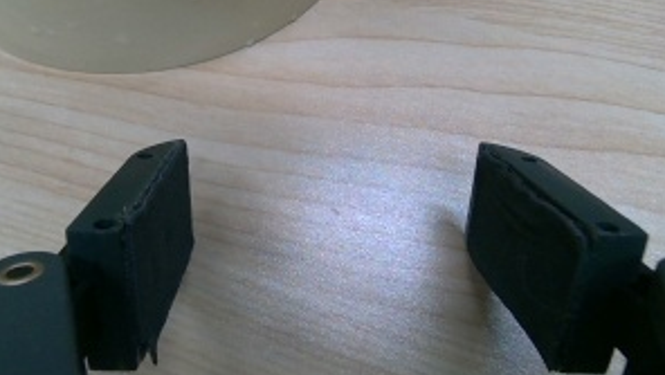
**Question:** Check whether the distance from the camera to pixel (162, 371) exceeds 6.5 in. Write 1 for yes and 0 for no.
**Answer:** 0

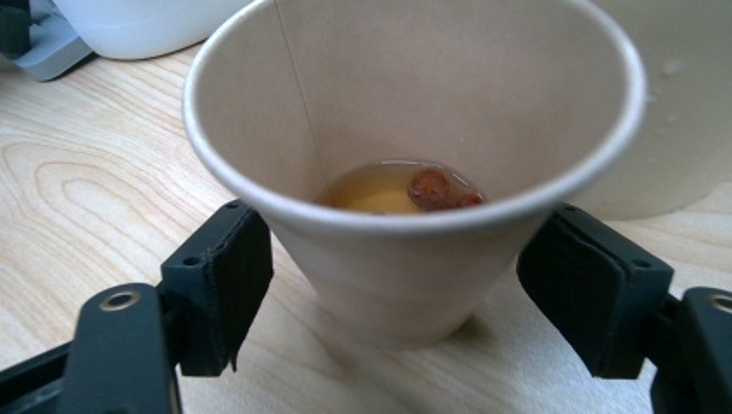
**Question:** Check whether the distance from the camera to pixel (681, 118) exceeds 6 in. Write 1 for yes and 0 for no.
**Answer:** 0

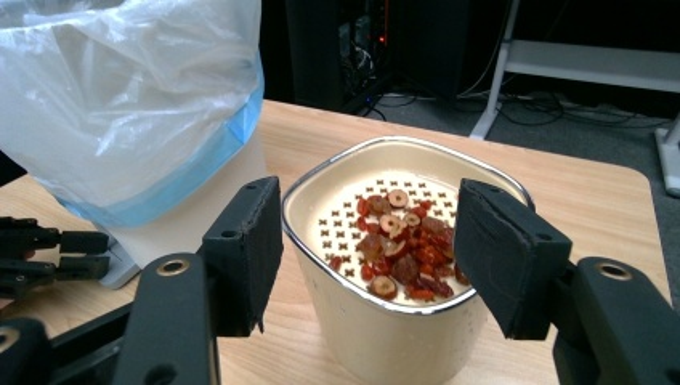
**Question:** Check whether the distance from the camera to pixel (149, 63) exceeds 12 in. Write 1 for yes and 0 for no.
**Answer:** 0

